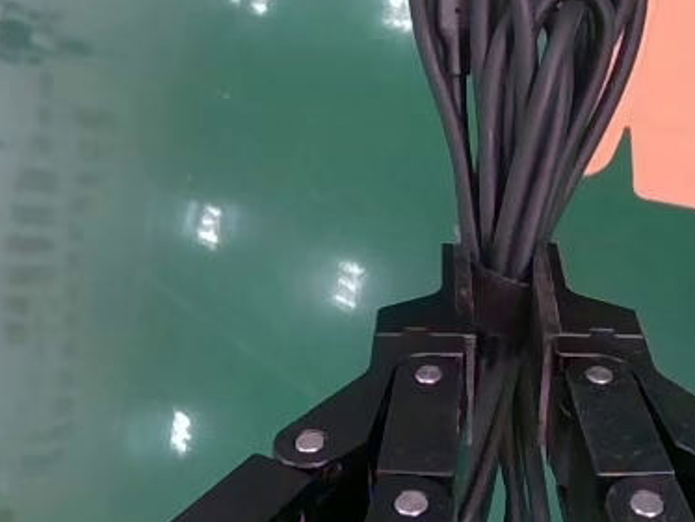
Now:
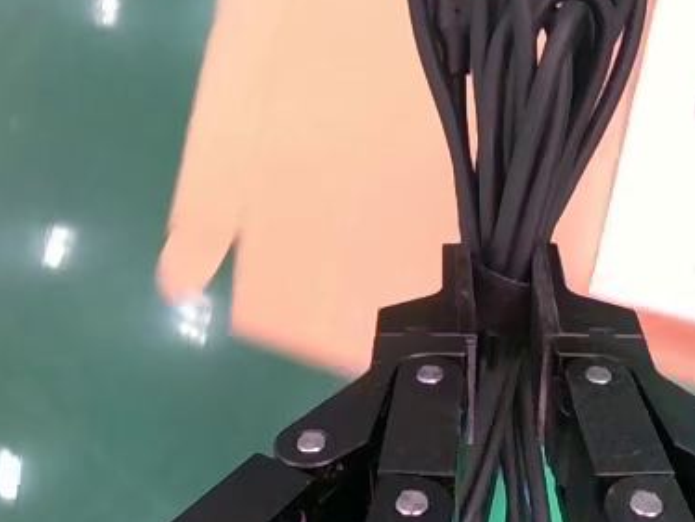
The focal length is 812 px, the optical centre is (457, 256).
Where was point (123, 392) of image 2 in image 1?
hidden
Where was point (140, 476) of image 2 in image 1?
hidden
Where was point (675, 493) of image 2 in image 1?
on the gripper
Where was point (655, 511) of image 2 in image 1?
on the gripper
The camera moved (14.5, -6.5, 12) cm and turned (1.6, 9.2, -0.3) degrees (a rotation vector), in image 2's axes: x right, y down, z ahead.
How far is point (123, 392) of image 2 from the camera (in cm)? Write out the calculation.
In image 1: hidden, so can't triangulate
Depth by eye ≈ 56.6 cm
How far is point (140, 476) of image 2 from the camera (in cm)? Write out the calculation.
In image 1: hidden, so can't triangulate
Depth by eye ≈ 55.1 cm
